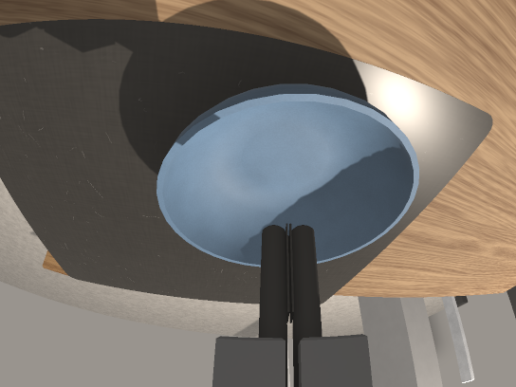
Depth to the bowl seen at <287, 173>, please. I need it in millimetres. Roughly is fine. Reply in plain English.
Answer: Somewhere near 173 millimetres.
left or right to line up w/ point <53, 179>? Reply in plain English.
Answer: Left, judging by the image.
Compute the distance along the gripper's forward axis from the finger tips to point <53, 179>. I need it in millimetres. Roughly is fine. Reply in plain English.
Answer: Around 59 millimetres to go.
how far to point <301, 22> from the fingertips
I need it in millimetres. Roughly is fine. Reply in plain English.
Answer: My estimate: 88 millimetres.
Compute the distance from the fingertips to point <247, 166>. I need it in millimetres. Roughly is fine. Reply in plain English.
Answer: It measures 69 millimetres.
